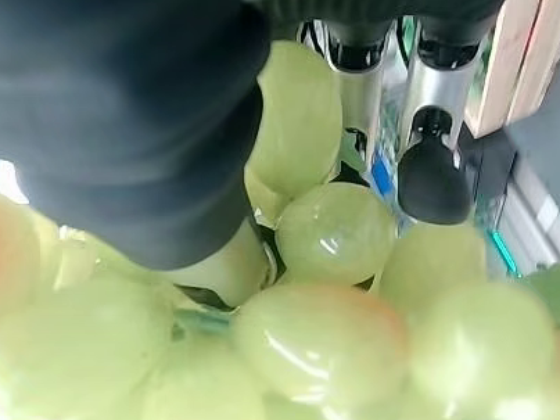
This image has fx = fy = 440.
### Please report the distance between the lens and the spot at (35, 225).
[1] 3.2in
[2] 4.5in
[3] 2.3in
1

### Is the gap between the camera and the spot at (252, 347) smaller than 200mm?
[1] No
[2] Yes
2

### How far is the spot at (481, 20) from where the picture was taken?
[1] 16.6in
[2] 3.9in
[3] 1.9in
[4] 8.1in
2

